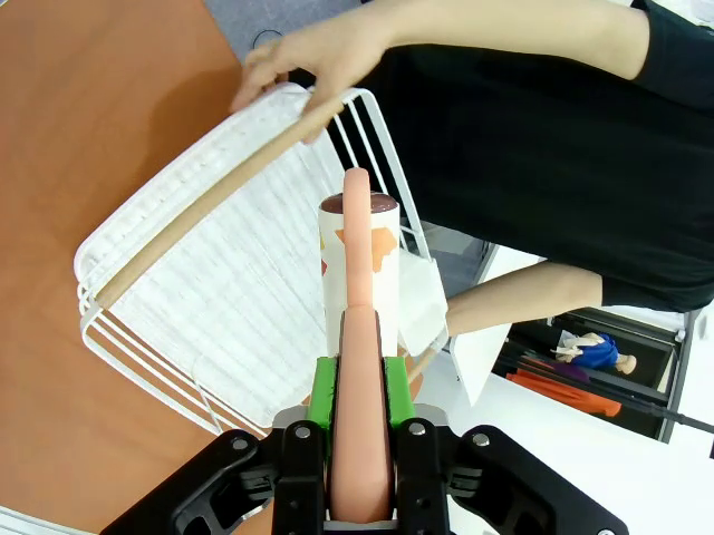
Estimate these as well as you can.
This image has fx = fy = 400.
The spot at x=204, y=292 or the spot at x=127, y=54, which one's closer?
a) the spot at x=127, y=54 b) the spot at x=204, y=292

a

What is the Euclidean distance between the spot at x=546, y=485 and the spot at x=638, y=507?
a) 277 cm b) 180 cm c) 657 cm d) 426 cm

b

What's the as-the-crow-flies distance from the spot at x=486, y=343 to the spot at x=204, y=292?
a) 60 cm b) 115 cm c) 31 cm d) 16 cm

b

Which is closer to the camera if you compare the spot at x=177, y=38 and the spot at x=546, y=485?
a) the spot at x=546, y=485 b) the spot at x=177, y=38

a

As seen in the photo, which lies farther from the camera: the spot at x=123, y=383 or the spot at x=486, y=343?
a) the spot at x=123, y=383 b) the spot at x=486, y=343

b

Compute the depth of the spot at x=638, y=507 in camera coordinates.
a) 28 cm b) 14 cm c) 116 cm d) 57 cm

c

